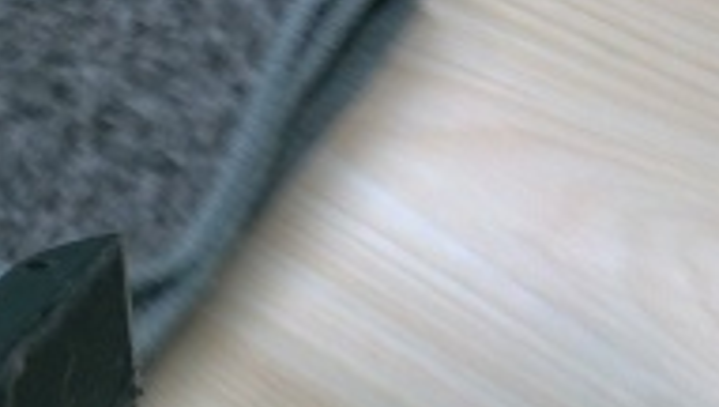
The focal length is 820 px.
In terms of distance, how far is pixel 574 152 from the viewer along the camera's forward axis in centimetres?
19.0

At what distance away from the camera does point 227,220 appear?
0.536ft

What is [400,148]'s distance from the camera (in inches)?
7.52

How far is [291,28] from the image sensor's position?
17.4 centimetres

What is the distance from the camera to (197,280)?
0.531 ft

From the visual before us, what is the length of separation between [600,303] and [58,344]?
4.81 inches

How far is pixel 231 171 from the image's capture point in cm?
16.4

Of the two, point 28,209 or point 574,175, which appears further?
point 574,175

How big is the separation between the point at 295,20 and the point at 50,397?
11.5 cm

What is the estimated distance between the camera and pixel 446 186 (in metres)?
0.186

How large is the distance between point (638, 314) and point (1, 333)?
0.132 metres

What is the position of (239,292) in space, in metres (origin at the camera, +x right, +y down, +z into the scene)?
(-0.025, 0.019, 0.173)

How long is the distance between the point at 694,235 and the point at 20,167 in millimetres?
143

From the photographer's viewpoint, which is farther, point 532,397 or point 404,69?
point 404,69

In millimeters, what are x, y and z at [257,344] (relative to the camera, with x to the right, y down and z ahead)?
(-21, 29, 167)

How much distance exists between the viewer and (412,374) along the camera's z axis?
16.3 centimetres

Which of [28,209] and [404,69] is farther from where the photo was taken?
[404,69]
